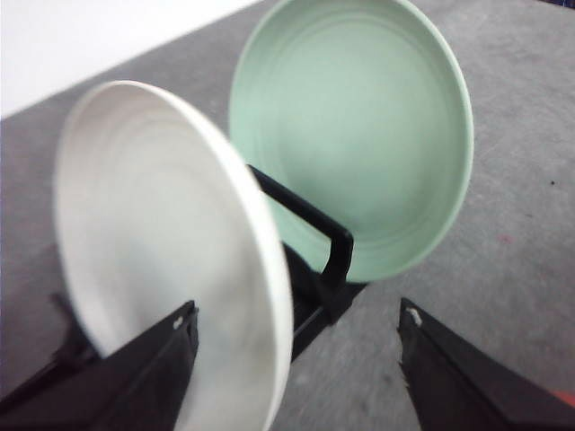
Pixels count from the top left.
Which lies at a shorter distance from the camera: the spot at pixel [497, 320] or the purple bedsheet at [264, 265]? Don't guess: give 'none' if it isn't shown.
none
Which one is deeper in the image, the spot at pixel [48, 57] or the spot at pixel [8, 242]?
The spot at pixel [48, 57]
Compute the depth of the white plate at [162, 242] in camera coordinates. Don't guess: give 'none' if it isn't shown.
About 24.7cm
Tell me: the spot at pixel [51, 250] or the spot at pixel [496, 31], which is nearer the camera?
The spot at pixel [51, 250]
